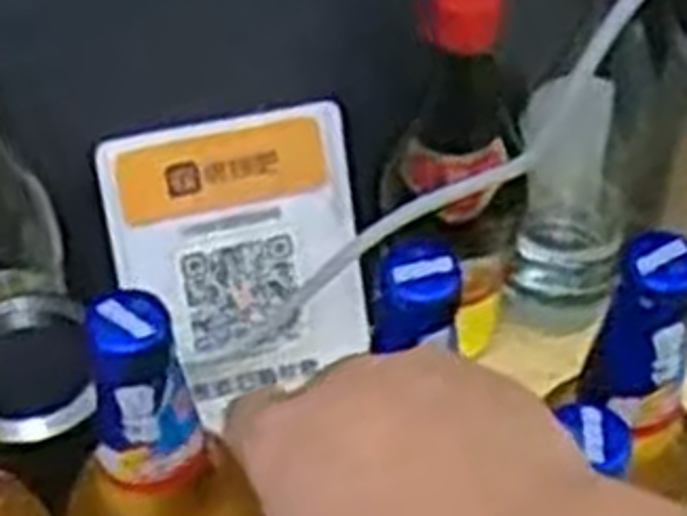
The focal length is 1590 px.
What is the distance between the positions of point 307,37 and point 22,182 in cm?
14.8

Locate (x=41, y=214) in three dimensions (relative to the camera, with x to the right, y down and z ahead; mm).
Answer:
(-130, -19, 691)

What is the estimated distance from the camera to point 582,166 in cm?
81.4

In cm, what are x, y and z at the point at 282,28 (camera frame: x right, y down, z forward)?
(-2.8, -10.5, 73.3)

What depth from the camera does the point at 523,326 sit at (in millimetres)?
849

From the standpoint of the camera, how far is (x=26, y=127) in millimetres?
727

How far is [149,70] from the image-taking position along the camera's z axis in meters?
0.730

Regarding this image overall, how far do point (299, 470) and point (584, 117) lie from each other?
43.6 cm

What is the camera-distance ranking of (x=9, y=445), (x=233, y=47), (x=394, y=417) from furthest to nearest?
(x=233, y=47) > (x=9, y=445) > (x=394, y=417)

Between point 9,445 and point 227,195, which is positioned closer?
point 9,445

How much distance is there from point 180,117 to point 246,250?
0.071 metres

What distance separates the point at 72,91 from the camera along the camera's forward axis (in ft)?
2.378

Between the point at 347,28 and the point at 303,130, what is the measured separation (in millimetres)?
53

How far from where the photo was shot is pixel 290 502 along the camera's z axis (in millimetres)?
404

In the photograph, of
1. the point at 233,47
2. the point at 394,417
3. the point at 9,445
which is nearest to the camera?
the point at 394,417

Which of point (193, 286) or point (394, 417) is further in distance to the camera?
point (193, 286)

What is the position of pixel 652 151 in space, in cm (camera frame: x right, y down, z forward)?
(15.1, -5.2, 77.8)

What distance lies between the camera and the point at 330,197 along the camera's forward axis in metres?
0.762

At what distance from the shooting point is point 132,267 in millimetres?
745

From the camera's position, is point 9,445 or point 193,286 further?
point 193,286

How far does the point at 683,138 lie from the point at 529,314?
138mm

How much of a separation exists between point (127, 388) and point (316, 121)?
271 mm

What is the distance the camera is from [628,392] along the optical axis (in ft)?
1.805
